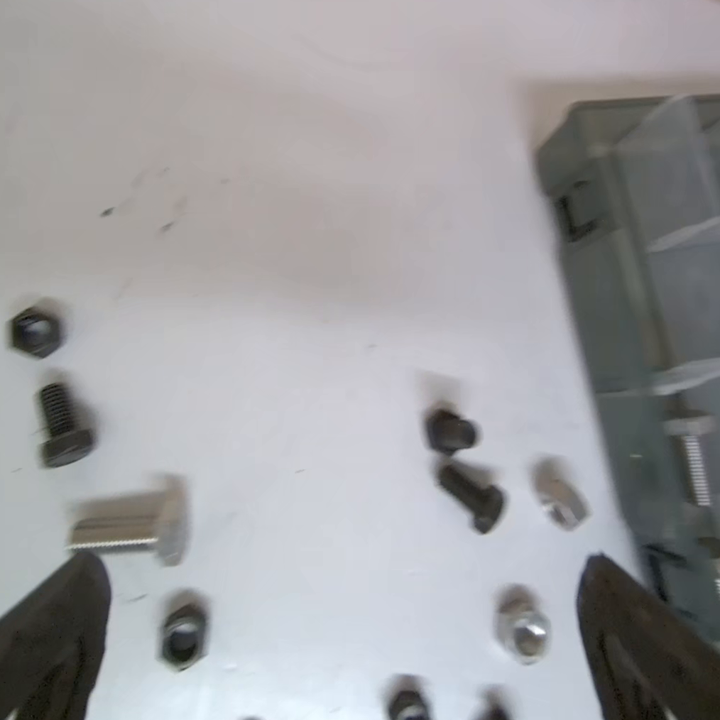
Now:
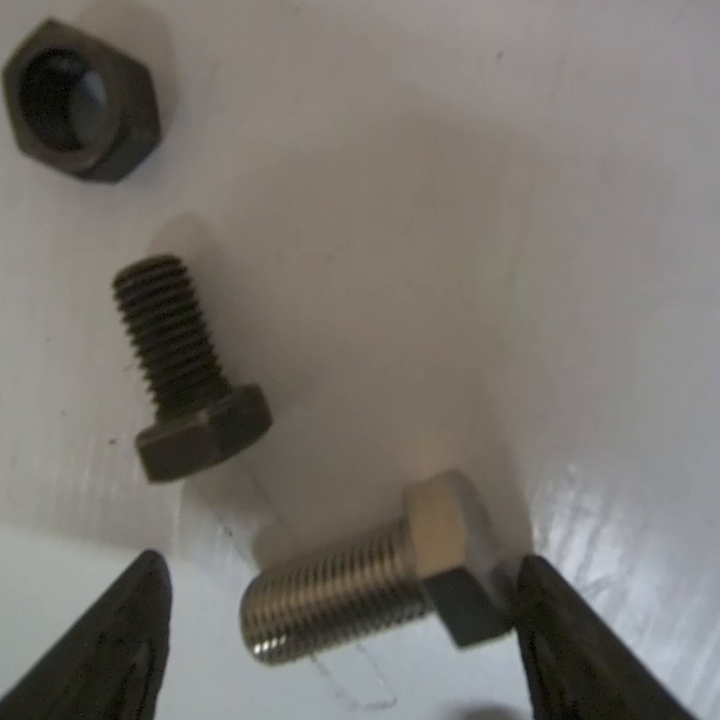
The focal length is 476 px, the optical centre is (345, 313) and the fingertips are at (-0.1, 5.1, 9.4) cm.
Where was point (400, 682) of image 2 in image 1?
[146, 586]
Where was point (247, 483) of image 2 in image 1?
[82, 477]
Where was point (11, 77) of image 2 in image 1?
[10, 324]
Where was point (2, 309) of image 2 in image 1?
out of view
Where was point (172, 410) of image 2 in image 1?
[55, 433]
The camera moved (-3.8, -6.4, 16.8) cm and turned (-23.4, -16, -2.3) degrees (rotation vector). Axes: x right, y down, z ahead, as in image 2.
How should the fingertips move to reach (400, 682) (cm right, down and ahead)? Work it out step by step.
In image 1: (146, 586)
Lens distortion: small
With the camera's turn undone = (146, 586) rotated by (23.4, 16, 2.3) degrees = (300, 352)
Parallax in y = 352 − 682 = -330 px
Pixels from centre = 352 − 313 = 39 px
Depth = (focal length × move down − pixels from centre × move ahead) / parallax = (476 × (-6.4) − 39 × 16.8) / (-330) = (-3046.4 − 655.2) / (-330) = -3701.6 / (-330) = 11.2 cm
Right of the camera ≈ 1.3 cm
Down from the camera ≈ 8.1 cm
Offset = (right, down, depth) − fingertips = (1.3, 8.1, 11.2) − (-0.1, 5.1, 9.4) = (1.4, 3.0, 1.8) cm
Is that point where the fingertips would close? no
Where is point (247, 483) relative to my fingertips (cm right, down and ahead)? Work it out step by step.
In image 1: (82, 477)
Lens distortion: small
With the camera's turn undone = (82, 477) rotated by (23.4, 16, 2.3) degrees = (243, 263)
Parallax in y = 263 − 483 = -220 px
Pixels from centre = 263 − 313 = -50 px
Depth = (focal length × move down − pixels from centre × move ahead) / parallax = (476 × (-6.4) − (-50) × 16.8) / (-220) = (-3046.4 − (-840)) / (-220) = -2206.4 / (-220) = 10.0 cm
Right of the camera ≈ -2.1 cm
Down from the camera ≈ 3.3 cm
Offset = (right, down, depth) − fingertips = (-2.1, 3.3, 10.0) − (-0.1, 5.1, 9.4) = (-2.0, -1.8, 0.6) cm
Is that point where the fingertips would close? maybe
